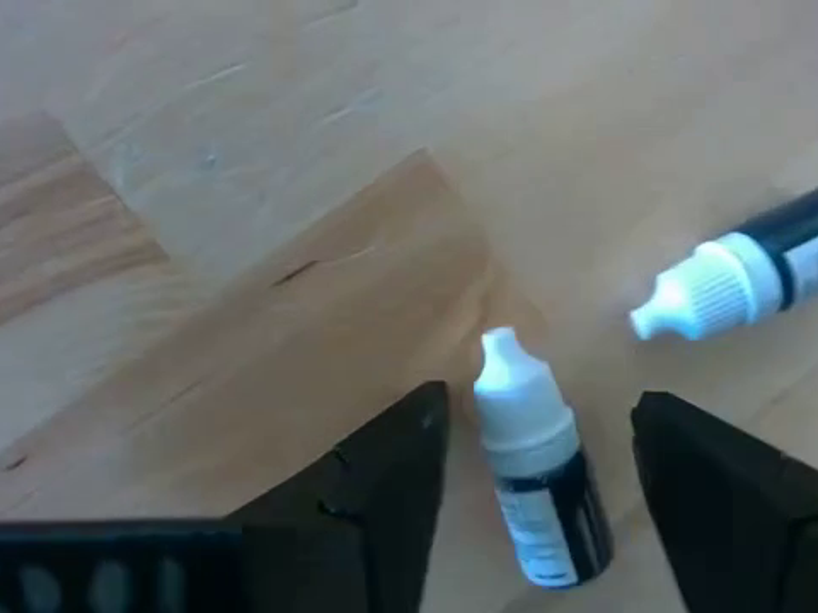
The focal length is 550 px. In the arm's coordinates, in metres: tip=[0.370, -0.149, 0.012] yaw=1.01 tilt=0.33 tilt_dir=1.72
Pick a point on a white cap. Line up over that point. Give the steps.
White cap: at (535, 464)
Where the gripper would land: (543, 408)
Gap right in the picture ≈ -0.004 m
Gap up in the picture ≈ -0.006 m
Picture right, in the arm's axes = (cos(yaw), sin(yaw)) = (cos(1.01), sin(1.01)) = (0.532, 0.847)
Picture up, in the arm's axes = (-sin(yaw), cos(yaw)) = (-0.847, 0.532)
Move = gap right × picture right + gap up × picture up = -0.004 × (0.532, 0.847) + (-0.006) × (-0.847, 0.532) = (0.003, -0.007) m
Target = tip + move = (0.370, -0.149) + (0.003, -0.007) = (0.373, -0.156) m
Distance to move = √(0.003² + (-0.007)²) = 0.008 m
Lined up to begin with (within 0.02 m)? 0.008 < 0.02, so yes
